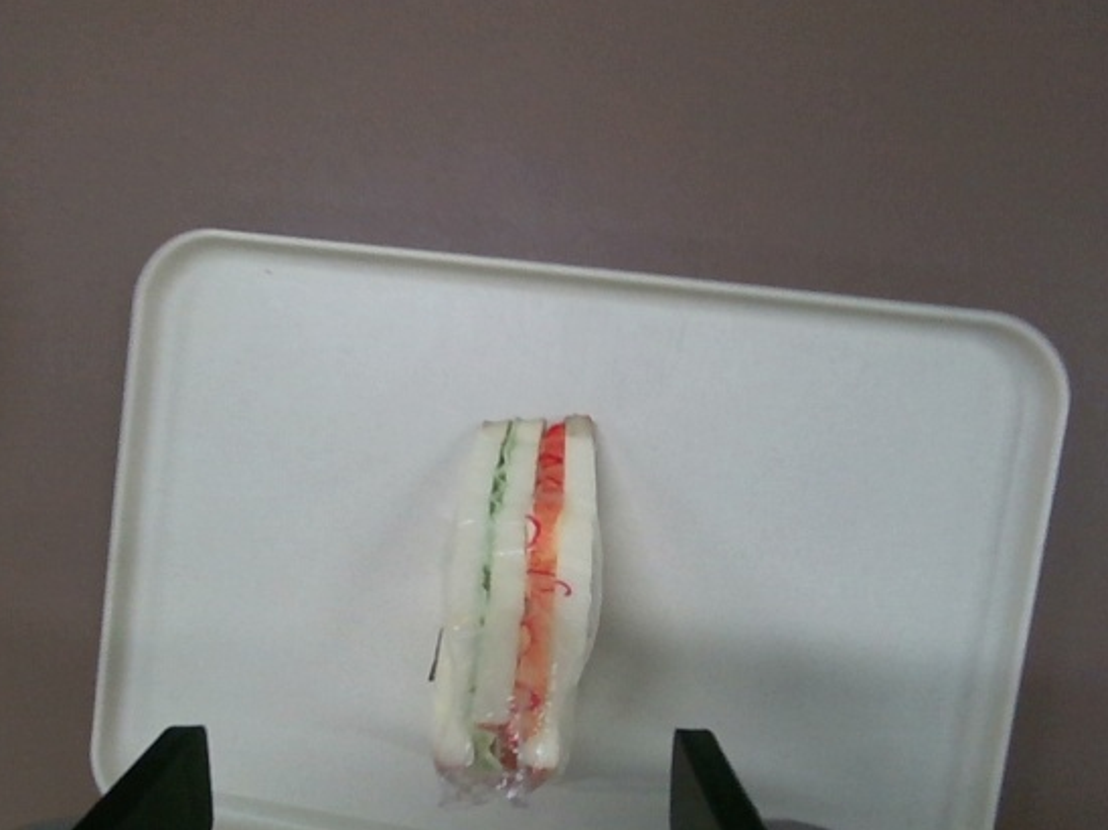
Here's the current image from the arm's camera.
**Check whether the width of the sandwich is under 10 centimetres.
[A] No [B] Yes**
B

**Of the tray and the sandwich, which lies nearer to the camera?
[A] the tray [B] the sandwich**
B

